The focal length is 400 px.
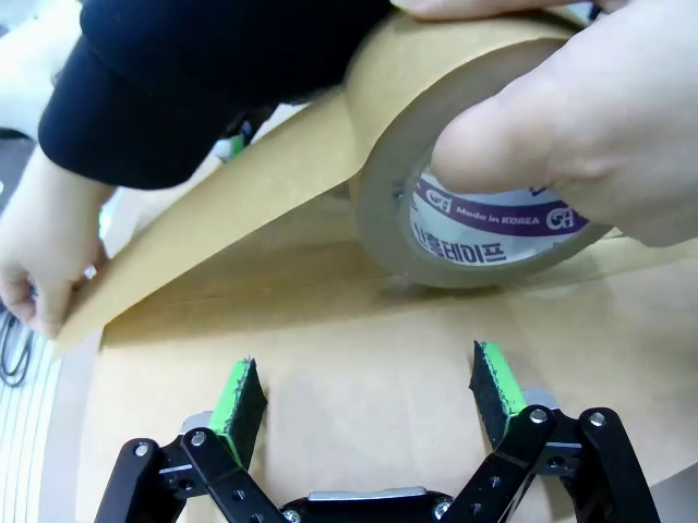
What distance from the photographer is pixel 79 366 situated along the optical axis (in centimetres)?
30.0

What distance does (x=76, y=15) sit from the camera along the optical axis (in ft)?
1.358

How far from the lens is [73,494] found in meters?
0.226

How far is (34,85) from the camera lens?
0.367 m

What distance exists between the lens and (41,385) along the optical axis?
0.449 metres

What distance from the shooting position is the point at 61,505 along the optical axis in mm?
219

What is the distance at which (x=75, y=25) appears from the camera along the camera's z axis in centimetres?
41.8

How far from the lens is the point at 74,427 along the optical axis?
26.4 centimetres

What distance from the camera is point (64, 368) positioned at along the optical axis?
30.0 cm
